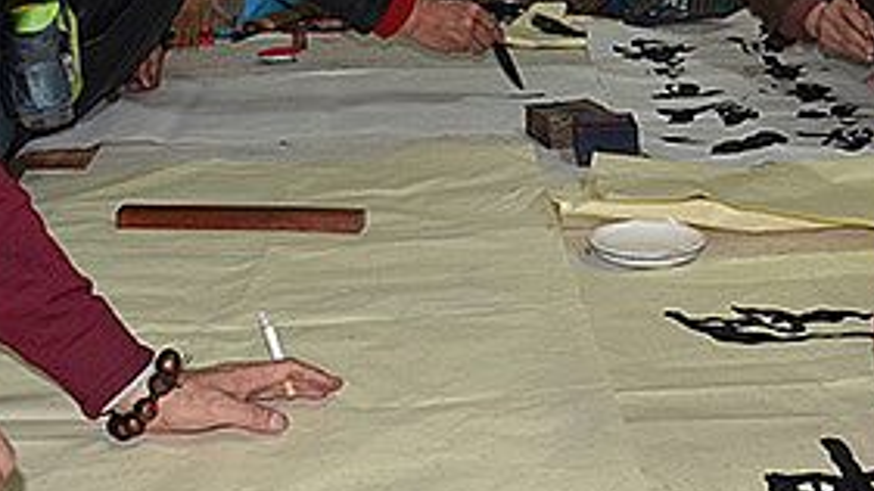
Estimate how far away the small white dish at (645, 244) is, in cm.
184.0
